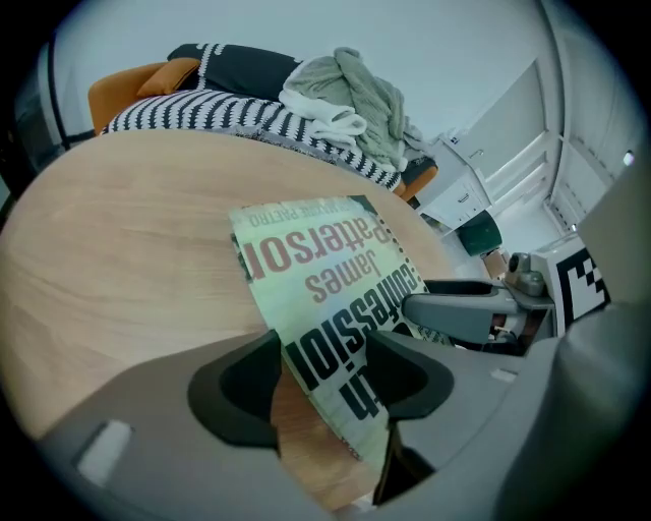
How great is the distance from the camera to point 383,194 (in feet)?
1.06

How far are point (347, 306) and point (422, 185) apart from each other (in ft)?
3.14

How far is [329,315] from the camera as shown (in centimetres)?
10.4

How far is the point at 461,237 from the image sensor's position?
86.09 inches

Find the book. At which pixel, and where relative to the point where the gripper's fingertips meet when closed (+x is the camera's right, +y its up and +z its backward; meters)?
(326, 265), offset (-0.007, 0.047, -0.012)

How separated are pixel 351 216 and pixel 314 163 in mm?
164

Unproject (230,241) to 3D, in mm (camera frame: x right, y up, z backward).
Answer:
(-88, 14, -130)

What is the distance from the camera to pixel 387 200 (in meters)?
0.31

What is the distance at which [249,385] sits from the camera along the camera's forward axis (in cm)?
5.7

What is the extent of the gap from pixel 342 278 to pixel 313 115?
2.448ft

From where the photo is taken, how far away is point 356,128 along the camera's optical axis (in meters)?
0.51

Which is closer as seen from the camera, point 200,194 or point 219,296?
point 219,296

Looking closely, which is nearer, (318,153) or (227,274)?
(227,274)

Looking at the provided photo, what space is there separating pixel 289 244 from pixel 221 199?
10.3 cm

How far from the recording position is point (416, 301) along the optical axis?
0.11 meters

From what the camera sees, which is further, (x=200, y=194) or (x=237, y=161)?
(x=237, y=161)

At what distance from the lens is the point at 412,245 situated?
27.0 cm

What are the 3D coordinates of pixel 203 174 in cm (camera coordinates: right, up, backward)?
(-14.8, 10.0, -14.7)
